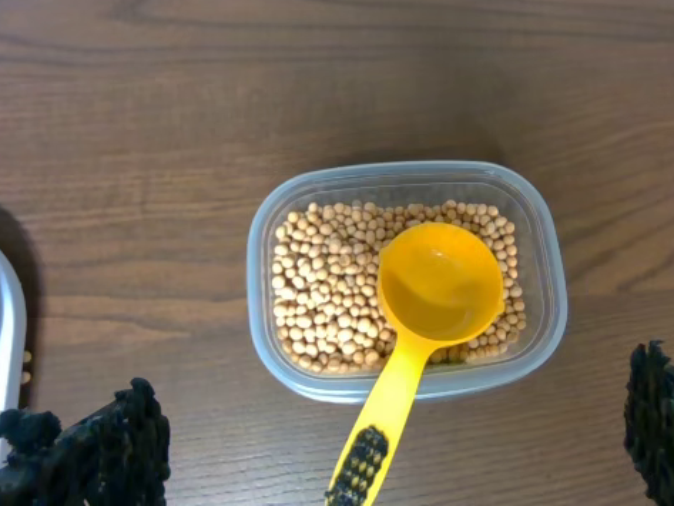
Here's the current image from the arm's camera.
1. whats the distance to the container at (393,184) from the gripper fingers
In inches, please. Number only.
6.9
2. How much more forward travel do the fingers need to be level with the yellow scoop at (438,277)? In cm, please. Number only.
14.8
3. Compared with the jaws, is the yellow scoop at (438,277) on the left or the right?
right
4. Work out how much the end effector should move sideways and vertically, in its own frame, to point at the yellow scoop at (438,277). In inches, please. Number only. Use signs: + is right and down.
1.2, 1.9
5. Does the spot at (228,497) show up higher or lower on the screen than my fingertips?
lower
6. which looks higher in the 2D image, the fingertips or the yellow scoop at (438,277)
the yellow scoop at (438,277)
